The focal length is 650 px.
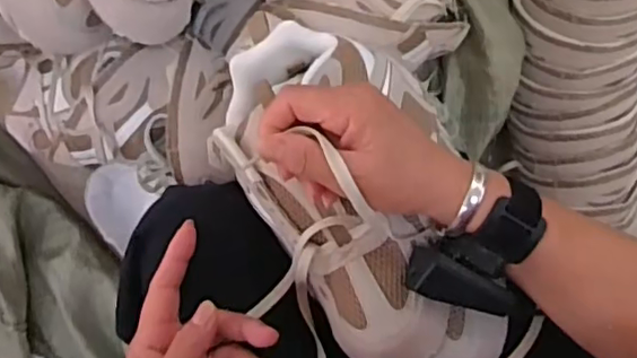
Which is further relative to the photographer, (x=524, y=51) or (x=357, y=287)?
(x=524, y=51)

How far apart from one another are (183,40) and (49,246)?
35.1cm

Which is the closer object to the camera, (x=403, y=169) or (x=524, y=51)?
(x=403, y=169)

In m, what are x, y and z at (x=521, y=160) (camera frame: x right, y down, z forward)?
(0.253, -0.023, 0.796)

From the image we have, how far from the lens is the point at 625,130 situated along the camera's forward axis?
72.9cm

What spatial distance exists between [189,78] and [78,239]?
336 millimetres

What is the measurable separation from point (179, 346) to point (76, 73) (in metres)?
0.338

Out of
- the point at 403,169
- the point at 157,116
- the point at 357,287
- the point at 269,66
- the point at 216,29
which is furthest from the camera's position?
the point at 216,29

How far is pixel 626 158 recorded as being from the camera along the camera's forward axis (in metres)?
0.737

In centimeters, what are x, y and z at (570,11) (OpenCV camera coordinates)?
(26.1, -17.3, 66.0)

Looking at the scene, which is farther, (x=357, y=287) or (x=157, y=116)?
(x=157, y=116)

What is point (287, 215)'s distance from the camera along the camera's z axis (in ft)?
1.444

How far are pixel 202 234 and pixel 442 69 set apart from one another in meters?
0.394

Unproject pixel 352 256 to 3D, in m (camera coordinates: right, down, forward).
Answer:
(0.023, 0.051, 0.425)

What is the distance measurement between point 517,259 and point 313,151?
5.62 inches

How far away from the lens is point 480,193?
15.20 inches

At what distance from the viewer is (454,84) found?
72.3 centimetres

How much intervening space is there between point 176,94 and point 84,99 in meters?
0.085

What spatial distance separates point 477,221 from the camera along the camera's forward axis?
0.385 metres

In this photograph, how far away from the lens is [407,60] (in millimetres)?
606

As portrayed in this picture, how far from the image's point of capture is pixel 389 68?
460 millimetres

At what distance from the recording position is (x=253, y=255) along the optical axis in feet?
1.515

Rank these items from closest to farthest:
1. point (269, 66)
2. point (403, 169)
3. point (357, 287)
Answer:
point (403, 169) → point (357, 287) → point (269, 66)
